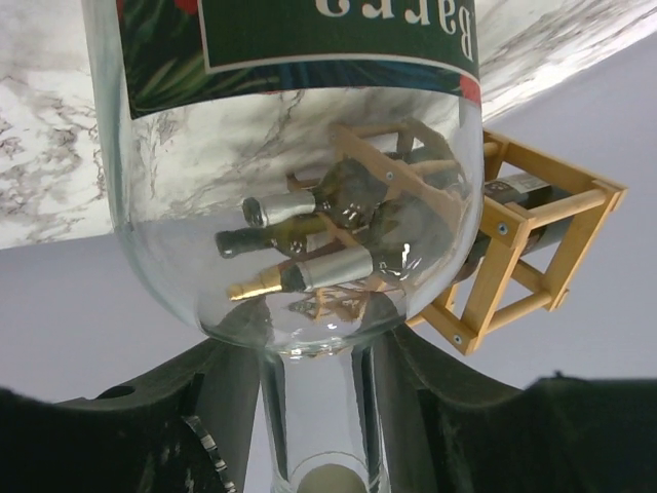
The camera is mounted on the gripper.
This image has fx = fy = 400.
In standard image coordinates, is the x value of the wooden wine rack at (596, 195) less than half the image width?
no

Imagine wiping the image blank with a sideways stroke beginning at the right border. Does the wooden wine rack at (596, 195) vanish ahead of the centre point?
yes

